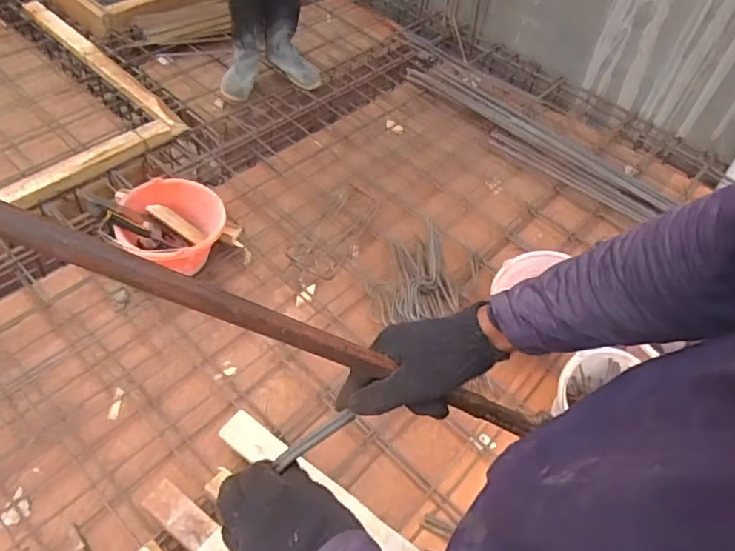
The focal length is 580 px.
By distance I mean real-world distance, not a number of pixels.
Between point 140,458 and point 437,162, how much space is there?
1.270m

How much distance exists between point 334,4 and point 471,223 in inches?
58.48

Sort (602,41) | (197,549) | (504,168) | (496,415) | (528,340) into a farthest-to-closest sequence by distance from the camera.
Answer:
(602,41) → (504,168) → (197,549) → (496,415) → (528,340)

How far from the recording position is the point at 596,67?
2.250 m

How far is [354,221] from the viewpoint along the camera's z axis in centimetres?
176.1

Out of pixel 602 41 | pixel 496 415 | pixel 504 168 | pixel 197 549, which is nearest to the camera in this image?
pixel 496 415

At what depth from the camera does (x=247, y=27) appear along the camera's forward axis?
2010mm

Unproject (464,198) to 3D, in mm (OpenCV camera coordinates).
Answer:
(317, -253, 1862)

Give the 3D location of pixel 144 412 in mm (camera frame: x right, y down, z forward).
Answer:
(-500, 306, 1351)

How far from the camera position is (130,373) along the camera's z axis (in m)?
1.421

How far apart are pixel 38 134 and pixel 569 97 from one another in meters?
1.955

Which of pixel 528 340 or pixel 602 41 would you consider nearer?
pixel 528 340

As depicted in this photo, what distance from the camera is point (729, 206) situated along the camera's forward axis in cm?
37.6

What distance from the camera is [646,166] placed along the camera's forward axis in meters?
2.087

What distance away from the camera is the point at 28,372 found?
4.628 feet

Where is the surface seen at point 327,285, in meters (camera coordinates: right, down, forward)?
(-0.106, 0.024, 1.591)

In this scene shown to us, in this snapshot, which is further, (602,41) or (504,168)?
(602,41)

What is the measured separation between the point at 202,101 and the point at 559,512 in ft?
6.793

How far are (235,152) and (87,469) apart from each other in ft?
3.497

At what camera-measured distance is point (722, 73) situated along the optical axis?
6.717ft

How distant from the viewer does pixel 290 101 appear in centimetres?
208.2

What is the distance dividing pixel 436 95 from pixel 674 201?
0.932 meters

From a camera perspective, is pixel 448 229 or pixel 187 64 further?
pixel 187 64
